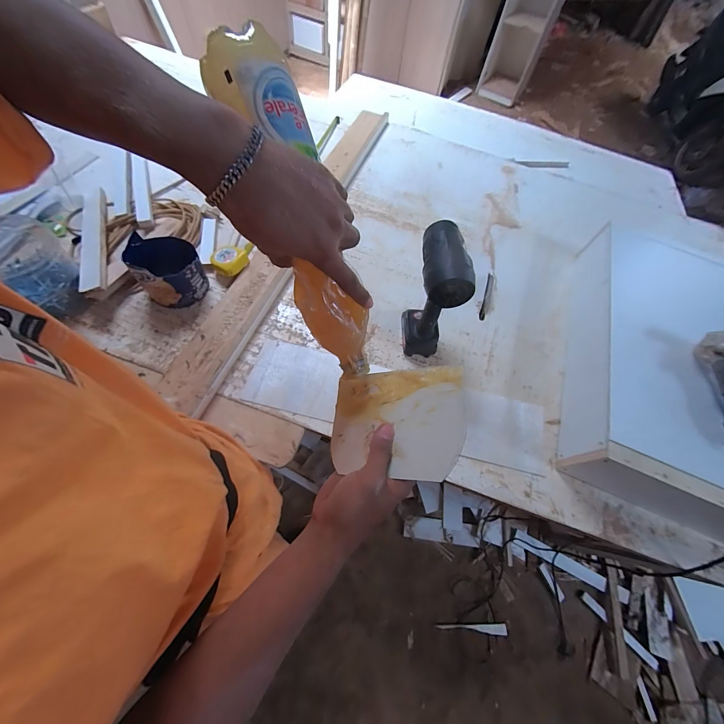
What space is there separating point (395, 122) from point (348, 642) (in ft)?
6.457

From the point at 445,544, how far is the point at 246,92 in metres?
1.454

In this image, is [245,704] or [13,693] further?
[245,704]

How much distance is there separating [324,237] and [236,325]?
489mm

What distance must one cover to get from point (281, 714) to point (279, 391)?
3.892 feet

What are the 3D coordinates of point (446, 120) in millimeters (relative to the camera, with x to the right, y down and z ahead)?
(347, -991, 1254)

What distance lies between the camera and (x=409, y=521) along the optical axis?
1263 mm

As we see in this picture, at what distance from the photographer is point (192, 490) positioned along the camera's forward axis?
30.3cm

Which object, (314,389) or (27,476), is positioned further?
(314,389)

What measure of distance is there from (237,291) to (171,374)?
236mm

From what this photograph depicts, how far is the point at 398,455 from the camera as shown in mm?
313

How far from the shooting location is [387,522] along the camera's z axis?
1.290 metres

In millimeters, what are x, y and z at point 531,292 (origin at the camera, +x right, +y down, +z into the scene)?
(472, -195, 850)

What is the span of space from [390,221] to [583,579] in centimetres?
149.7

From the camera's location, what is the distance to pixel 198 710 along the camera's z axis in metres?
0.240

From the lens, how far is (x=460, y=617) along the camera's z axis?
3.769ft

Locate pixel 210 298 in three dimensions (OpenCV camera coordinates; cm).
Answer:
(-36.0, -15.1, 72.5)

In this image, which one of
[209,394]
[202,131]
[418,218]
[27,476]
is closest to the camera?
[27,476]

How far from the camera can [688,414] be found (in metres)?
0.601

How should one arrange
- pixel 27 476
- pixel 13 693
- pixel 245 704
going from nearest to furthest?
pixel 13 693, pixel 27 476, pixel 245 704

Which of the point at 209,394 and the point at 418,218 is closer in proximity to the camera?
the point at 209,394

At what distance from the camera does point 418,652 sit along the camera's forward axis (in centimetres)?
109.2

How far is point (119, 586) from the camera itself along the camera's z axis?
198 millimetres
